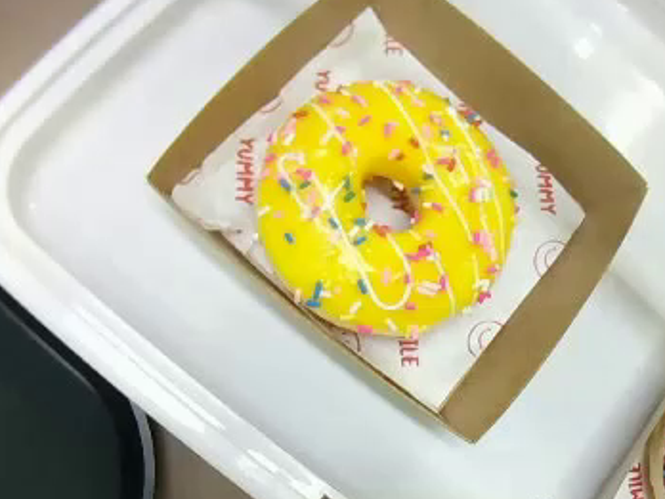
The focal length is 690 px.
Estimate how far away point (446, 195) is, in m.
0.235
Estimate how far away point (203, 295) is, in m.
0.243
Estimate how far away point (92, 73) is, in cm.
22.9
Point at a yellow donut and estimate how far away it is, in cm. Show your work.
Pixel: (377, 280)
Opposite edges: (323, 95), (444, 318)
Apparent size = √((444 - 323)² + (318 - 95)²) = 254 px
True size ≈ 8.8 cm
Distance = focal length × true size / apparent size = 690 × 8.8 / 254 = 23.9 cm
